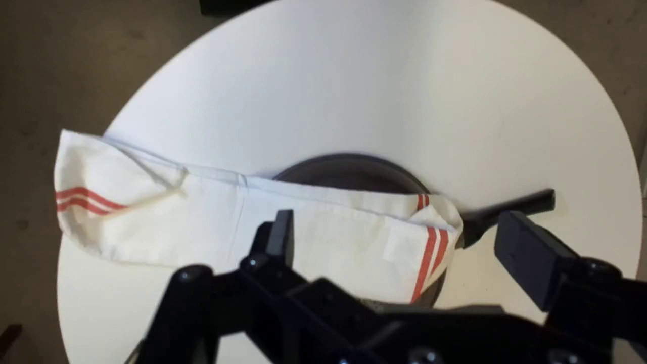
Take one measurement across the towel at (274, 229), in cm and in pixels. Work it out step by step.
Actual span ≈ 51.0 cm
Edges: (56, 191), (451, 260)
Span in the image = √((451 - 56)² + (260 - 191)²) = 401 px
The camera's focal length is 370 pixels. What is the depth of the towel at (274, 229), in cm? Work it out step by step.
Distance = focal length · actual span / span in the image = 370 · 51.0 / 401 = 47.1 cm
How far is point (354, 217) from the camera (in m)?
0.47
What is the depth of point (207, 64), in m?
0.46
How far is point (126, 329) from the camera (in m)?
0.52
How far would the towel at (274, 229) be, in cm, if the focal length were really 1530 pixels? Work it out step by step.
Distance = focal length · actual span / span in the image = 1530 · 51.0 / 401 = 194.6 cm
